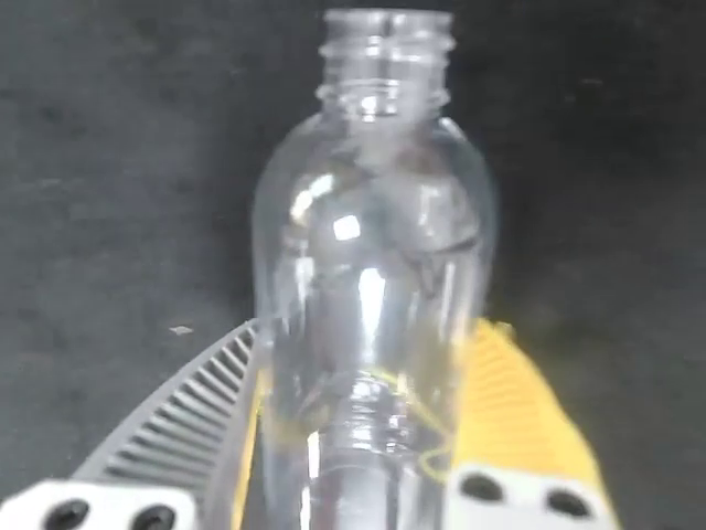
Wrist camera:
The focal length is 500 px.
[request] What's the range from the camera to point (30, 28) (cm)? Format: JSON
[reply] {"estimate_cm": 9.9}
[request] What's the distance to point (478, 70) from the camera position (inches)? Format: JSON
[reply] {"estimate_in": 3.9}
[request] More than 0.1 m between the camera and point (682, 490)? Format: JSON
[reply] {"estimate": true}
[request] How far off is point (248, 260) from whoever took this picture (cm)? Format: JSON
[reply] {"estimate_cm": 12.0}
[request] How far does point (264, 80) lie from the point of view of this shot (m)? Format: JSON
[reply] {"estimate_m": 0.103}
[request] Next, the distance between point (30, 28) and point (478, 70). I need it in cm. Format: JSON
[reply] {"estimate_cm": 8.9}
